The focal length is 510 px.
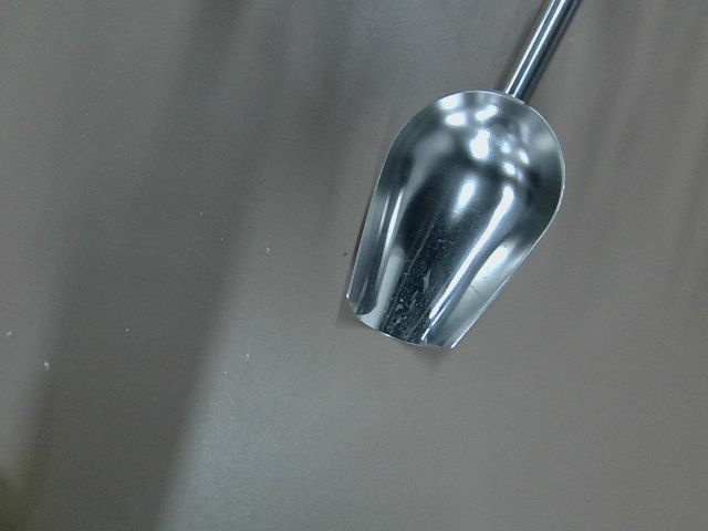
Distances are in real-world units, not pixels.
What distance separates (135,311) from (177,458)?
0.091 meters

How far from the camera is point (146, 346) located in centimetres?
29.7

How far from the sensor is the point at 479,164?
0.279m

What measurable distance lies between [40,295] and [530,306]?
0.947ft

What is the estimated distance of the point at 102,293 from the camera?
0.960ft

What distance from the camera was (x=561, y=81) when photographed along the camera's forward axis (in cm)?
31.3

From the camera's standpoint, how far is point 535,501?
327 millimetres

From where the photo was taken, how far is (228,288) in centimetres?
30.0

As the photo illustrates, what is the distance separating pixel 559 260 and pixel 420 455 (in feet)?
0.487

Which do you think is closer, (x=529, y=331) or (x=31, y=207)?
(x=31, y=207)

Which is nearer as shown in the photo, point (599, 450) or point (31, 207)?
point (31, 207)

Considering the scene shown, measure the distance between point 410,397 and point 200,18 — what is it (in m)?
0.254

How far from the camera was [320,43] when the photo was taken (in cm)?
29.7

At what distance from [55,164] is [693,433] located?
1.403ft

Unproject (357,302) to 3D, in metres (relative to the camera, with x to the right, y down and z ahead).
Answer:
(0.002, 0.023, 0.301)

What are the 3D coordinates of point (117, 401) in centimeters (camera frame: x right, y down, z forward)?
(-13.8, 8.0, 29.7)

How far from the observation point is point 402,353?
31.2 cm

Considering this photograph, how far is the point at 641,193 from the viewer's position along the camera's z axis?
0.322 meters

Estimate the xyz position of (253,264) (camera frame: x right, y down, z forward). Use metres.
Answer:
(-0.060, 0.001, 0.300)

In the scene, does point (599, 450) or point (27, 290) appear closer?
point (27, 290)

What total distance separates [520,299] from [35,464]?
0.302 m
